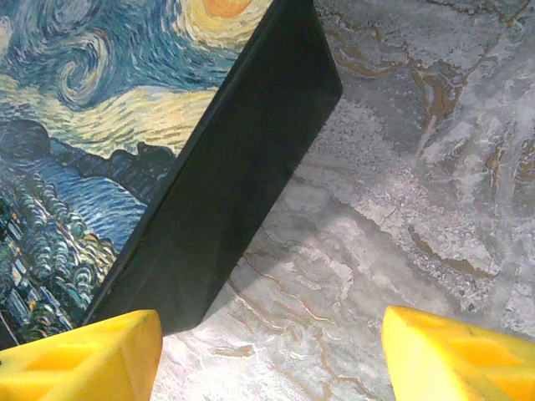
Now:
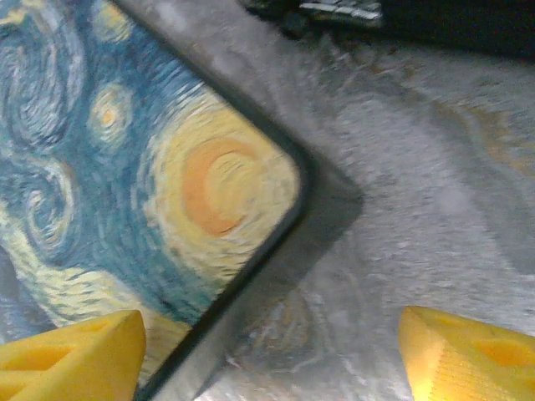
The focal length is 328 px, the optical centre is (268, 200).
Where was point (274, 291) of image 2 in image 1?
hidden
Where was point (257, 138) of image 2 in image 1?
out of view
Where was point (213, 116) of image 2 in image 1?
out of view
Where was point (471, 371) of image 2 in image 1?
on the gripper
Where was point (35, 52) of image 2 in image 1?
out of view
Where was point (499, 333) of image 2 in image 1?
on the gripper
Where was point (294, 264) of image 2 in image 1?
hidden
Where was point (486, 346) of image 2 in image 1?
on the gripper
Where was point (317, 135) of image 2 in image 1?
hidden
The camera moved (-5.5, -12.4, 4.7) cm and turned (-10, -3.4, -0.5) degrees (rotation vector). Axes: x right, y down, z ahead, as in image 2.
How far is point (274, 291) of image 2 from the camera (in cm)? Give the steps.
Same point in image 1: hidden, so can't triangulate
Depth ≈ 17.2 cm
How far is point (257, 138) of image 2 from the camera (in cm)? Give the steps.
Same point in image 1: out of view, so can't triangulate
Depth ≈ 8.2 cm
